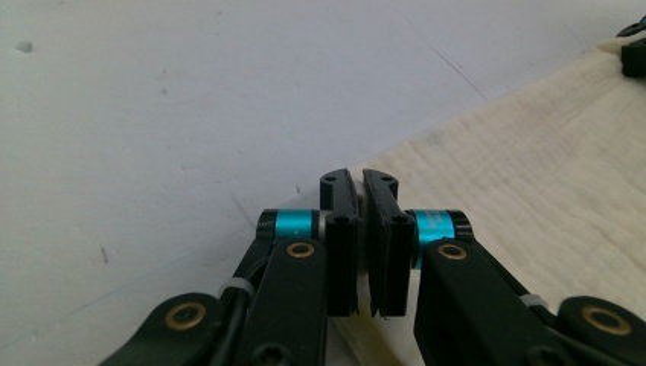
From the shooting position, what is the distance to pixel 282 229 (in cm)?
8.2

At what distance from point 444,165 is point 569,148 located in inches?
3.17

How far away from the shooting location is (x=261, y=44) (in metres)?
0.168

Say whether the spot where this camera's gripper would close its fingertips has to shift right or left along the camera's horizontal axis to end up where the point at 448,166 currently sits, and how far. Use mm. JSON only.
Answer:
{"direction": "right", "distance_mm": 47}

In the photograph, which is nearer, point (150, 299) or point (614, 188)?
point (150, 299)

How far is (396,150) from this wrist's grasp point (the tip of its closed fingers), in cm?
4.8

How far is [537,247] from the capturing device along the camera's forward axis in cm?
13.6

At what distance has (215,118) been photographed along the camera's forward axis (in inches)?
5.41

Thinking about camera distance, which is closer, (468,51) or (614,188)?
(614,188)

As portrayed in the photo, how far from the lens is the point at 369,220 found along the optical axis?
92 millimetres

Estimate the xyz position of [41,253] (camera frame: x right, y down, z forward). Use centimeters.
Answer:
(-8.4, 2.1, 9.8)

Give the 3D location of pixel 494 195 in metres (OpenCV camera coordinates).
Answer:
(0.076, 0.006, 0.146)

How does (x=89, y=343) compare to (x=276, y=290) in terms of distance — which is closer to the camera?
(x=276, y=290)

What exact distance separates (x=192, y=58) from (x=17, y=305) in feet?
0.371

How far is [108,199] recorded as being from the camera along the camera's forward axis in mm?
111

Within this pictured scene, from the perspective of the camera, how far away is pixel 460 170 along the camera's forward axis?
150 mm

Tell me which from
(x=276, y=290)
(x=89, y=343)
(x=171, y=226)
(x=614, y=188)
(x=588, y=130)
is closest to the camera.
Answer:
(x=276, y=290)

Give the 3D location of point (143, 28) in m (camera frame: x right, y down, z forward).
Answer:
(-0.086, -0.074, 0.157)

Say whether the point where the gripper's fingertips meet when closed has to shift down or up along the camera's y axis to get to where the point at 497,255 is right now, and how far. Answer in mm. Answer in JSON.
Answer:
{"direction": "down", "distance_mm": 21}

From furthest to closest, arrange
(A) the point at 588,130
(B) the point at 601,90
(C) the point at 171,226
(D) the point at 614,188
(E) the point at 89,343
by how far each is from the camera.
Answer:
1. (B) the point at 601,90
2. (A) the point at 588,130
3. (D) the point at 614,188
4. (C) the point at 171,226
5. (E) the point at 89,343

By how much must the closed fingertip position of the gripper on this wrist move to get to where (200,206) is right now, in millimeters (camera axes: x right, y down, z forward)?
(-53, 1, 2)

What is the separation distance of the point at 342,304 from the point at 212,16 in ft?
0.528

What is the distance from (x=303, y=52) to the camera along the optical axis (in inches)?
6.75

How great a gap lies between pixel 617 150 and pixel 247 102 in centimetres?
20.2

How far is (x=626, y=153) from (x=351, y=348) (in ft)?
0.651

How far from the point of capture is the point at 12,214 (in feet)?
0.334

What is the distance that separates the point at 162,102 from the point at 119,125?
1.9cm
